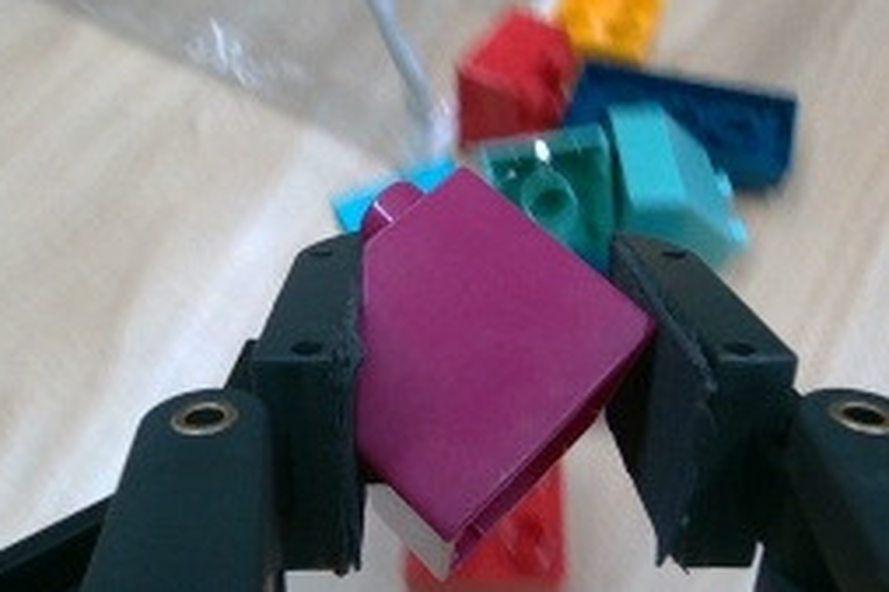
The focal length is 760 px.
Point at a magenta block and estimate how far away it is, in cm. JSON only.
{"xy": [502, 334], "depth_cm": 9.6}
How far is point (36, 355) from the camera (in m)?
0.199
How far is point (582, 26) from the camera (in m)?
0.234
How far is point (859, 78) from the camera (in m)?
0.245
